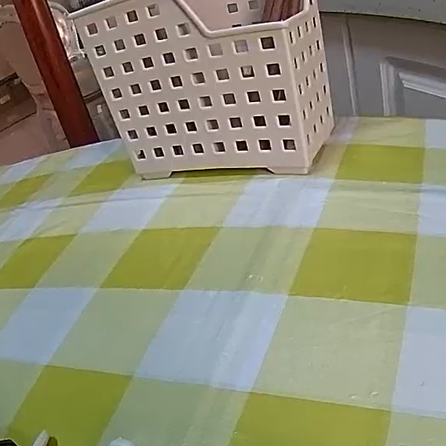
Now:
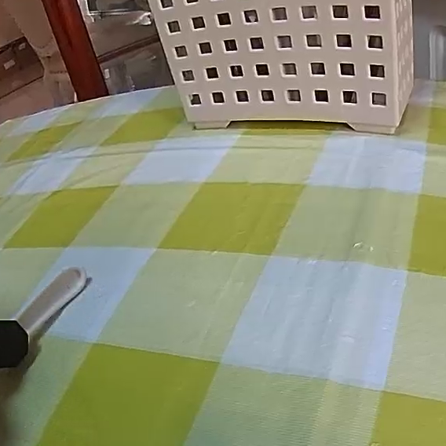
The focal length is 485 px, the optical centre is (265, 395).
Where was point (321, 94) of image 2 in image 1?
[241, 144]
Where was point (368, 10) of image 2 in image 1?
[270, 68]
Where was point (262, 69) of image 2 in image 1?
[191, 126]
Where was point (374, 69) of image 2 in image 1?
[281, 119]
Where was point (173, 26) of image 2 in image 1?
[116, 92]
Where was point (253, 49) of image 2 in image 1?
[181, 109]
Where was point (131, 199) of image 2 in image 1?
[85, 245]
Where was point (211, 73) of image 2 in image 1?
[151, 131]
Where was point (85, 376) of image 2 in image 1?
[38, 390]
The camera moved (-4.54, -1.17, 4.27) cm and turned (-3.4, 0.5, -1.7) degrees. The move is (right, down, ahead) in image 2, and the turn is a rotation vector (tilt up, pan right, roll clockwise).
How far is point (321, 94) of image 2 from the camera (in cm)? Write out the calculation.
Match in image 1: (241, 144)
Lens distortion: too large to triangulate
Depth by eye: about 24.1 cm
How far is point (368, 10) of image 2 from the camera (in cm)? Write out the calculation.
Match in image 1: (270, 68)
Lens distortion: too large to triangulate
Depth by eye: about 18.4 cm
